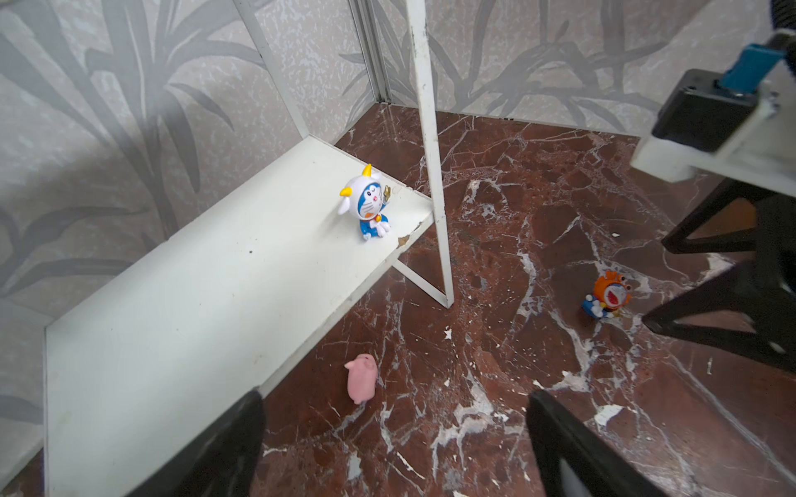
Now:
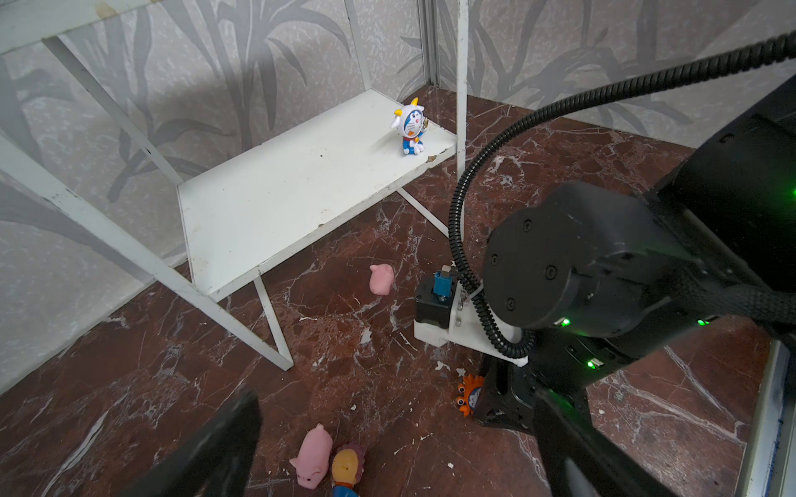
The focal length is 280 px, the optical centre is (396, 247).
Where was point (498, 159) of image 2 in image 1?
[473, 185]
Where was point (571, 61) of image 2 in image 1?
[532, 60]
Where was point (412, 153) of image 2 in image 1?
[375, 236]
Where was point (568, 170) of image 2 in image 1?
[554, 188]
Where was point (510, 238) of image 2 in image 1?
moved
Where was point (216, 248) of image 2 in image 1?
[91, 459]
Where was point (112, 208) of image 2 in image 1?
out of view
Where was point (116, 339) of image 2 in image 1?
out of view
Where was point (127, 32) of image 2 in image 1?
out of view
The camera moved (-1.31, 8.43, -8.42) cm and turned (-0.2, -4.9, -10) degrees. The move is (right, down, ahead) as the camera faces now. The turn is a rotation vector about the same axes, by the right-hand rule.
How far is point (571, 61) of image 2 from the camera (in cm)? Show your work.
Same point in image 1: (532, 60)
Lens distortion: small, but non-square pixels can throw off triangulation
Depth by eye ≈ 56.9 cm
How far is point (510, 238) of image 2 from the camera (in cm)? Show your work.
Same point in image 1: it moved, so can't triangulate
Depth by eye ≈ 15.3 cm
